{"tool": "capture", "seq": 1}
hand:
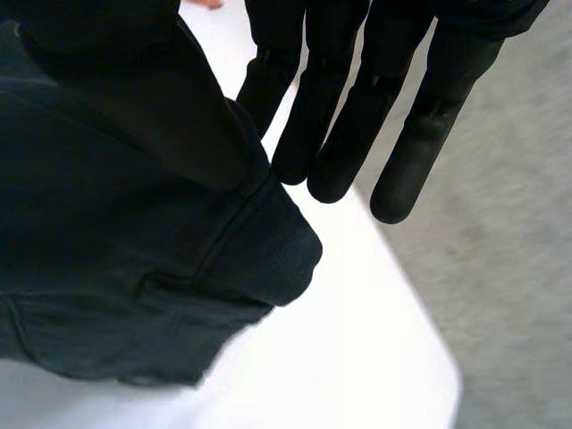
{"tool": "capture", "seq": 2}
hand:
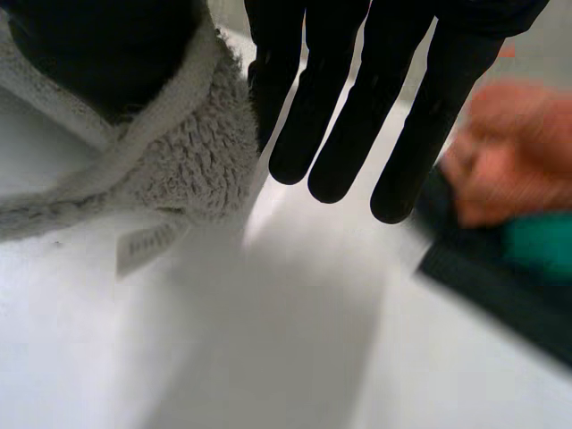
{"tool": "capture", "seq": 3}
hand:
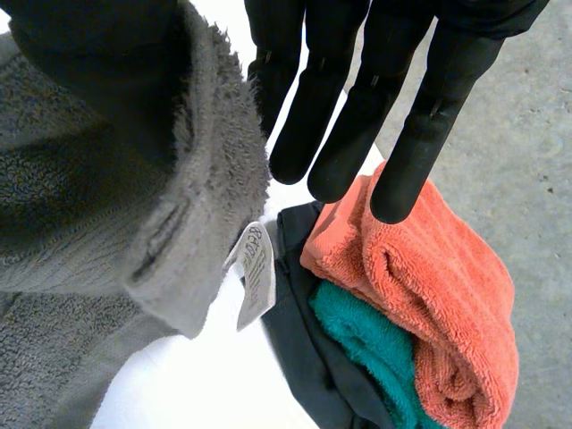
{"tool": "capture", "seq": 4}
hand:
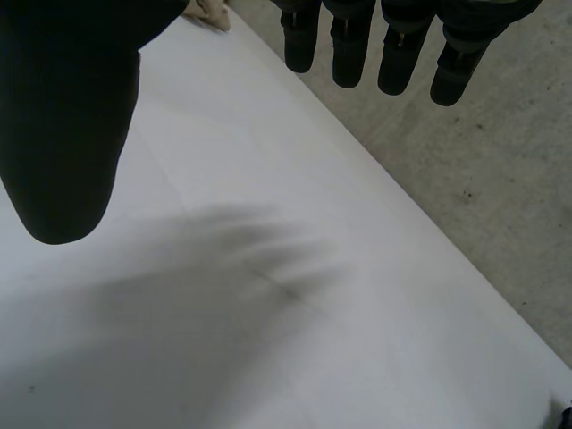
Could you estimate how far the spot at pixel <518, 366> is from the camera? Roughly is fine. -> 39 cm
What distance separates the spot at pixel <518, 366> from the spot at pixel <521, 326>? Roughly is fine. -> 17 cm
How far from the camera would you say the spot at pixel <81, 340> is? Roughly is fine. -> 13 cm
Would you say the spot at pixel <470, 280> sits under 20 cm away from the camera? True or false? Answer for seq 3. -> false
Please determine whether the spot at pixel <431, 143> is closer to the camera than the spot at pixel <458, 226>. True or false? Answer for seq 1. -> true
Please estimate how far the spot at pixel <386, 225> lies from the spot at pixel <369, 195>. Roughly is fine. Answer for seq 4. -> 6 cm
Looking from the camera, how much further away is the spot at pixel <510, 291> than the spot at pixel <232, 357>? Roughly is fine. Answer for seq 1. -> 28 cm
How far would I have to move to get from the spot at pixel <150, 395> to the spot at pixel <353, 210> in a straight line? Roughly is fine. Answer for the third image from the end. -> 21 cm
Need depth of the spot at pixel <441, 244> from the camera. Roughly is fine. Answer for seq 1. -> 68 cm
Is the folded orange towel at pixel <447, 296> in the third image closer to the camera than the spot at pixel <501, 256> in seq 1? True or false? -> true
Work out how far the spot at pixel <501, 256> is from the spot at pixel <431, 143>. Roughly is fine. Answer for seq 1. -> 62 cm
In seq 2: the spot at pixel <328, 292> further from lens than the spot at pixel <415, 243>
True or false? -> false
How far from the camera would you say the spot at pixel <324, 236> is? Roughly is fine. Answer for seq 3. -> 25 cm
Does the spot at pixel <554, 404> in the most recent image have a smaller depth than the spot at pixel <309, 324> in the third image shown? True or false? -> false
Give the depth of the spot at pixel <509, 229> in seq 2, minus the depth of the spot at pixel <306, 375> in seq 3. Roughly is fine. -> -5 cm
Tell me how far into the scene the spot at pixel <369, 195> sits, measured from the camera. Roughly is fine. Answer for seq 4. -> 49 cm
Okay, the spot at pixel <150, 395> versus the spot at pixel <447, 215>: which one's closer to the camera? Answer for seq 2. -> the spot at pixel <150, 395>
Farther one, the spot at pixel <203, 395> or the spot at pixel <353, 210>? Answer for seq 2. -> the spot at pixel <353, 210>
